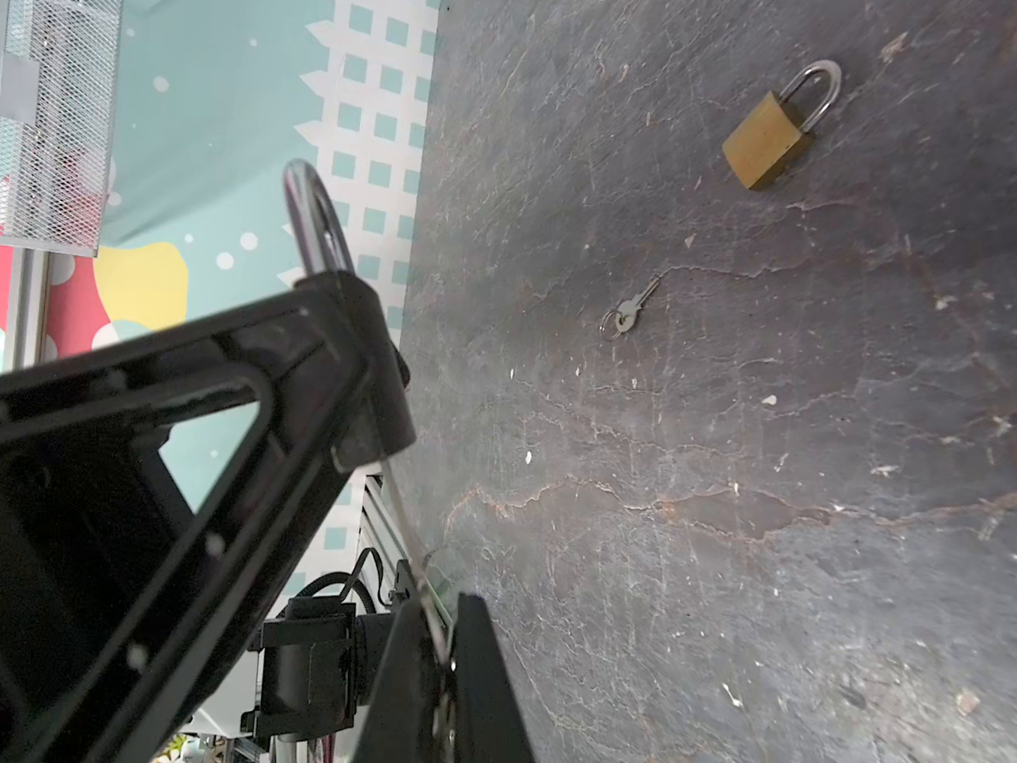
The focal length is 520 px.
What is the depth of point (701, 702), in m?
0.205
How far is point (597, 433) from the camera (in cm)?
28.1
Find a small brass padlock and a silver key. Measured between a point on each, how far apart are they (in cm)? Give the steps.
Small brass padlock: pixel (770, 139), depth ≈ 19.0 cm
Silver key: pixel (621, 317), depth ≈ 26.9 cm
Gap across the image ≈ 6.4 cm
Depth gap = 26.9 - 19.0 = 7.9 cm
Total distance = √(gap across the image² + depth gap²) = √(6.4² + 7.9²) = 10.2 cm
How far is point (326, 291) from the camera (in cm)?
7.6
